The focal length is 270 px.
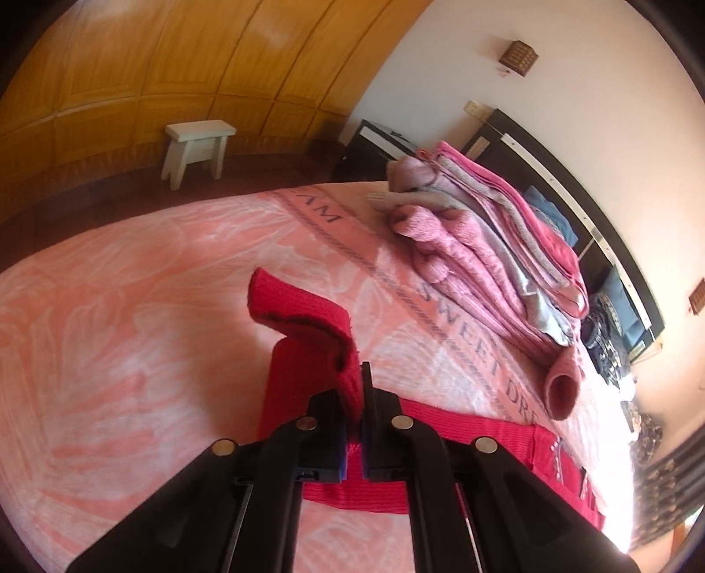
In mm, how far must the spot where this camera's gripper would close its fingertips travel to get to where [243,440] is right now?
101

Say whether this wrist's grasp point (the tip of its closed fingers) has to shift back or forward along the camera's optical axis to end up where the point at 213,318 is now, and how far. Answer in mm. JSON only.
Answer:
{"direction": "forward", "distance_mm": 78}

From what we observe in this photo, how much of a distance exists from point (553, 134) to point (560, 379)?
1.563 metres

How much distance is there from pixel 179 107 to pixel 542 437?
1.578 metres

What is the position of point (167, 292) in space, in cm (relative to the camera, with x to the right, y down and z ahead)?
(-16.4, -0.7, 20.0)

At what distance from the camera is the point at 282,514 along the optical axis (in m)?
0.041

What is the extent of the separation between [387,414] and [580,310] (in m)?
0.489

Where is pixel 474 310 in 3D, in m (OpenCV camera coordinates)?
(0.200, 0.017, 0.407)

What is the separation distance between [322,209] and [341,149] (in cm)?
163.0

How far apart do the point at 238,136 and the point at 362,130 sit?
0.706 m

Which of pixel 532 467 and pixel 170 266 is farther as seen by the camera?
pixel 532 467

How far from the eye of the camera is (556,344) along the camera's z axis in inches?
16.35

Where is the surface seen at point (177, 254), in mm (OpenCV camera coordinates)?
(-181, -48, 236)

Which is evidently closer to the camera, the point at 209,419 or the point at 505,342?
the point at 209,419

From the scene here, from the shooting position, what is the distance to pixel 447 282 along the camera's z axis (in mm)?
391

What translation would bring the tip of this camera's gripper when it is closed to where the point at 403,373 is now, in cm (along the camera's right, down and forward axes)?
(5.4, 4.2, 14.2)

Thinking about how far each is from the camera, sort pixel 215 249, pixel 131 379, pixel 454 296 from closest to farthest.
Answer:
pixel 131 379 → pixel 215 249 → pixel 454 296

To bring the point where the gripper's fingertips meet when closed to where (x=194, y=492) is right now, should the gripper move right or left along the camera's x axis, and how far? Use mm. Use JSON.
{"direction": "left", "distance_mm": 38}

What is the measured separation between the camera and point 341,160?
1488 mm

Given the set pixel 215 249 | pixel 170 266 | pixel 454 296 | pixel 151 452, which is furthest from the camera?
pixel 454 296

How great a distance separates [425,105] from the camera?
1427 millimetres

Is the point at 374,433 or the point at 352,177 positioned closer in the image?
the point at 374,433

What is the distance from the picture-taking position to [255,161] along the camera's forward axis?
1271mm

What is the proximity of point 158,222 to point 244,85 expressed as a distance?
121.0cm

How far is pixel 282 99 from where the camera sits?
1164 mm

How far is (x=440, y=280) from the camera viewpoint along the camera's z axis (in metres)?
0.394

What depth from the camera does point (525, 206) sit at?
36.5 centimetres
